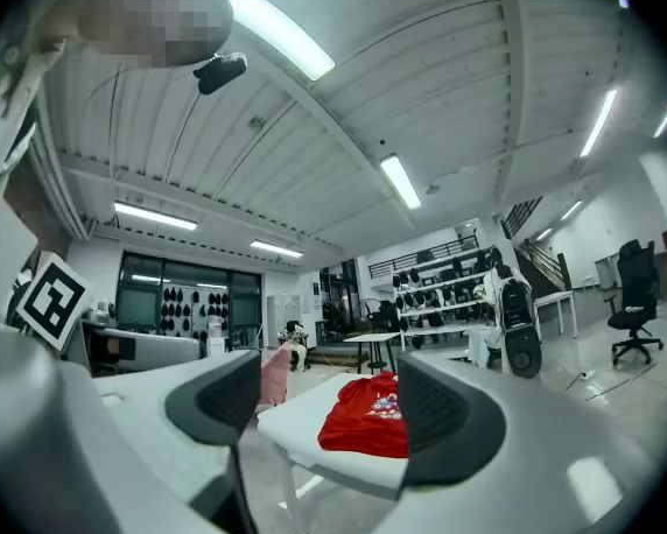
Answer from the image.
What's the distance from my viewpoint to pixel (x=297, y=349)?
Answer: Around 371.4 cm.
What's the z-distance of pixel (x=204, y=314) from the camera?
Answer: Around 353.7 cm.
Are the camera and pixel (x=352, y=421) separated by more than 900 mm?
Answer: No.
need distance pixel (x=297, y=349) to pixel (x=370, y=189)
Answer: Around 353.0 cm.
